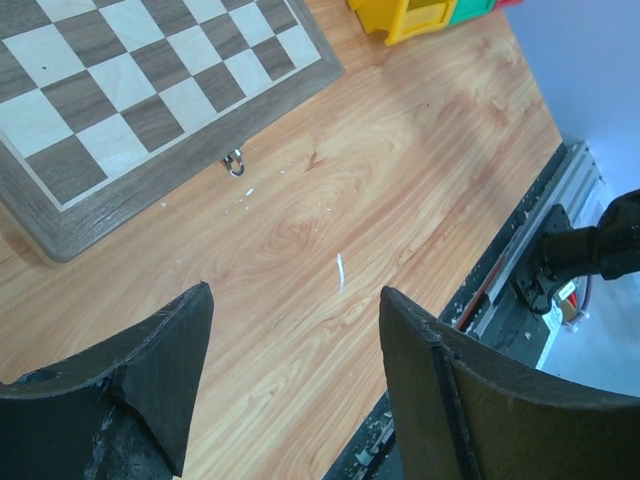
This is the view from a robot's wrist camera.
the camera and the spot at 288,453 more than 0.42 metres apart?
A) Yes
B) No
B

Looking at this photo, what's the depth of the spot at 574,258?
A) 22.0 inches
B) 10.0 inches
A

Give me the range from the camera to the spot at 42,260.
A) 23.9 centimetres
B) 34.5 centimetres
A

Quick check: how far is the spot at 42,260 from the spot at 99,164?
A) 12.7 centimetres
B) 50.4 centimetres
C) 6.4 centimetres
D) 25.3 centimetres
C

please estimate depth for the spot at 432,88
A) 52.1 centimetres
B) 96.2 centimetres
A

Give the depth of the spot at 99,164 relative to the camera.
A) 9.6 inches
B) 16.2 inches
A

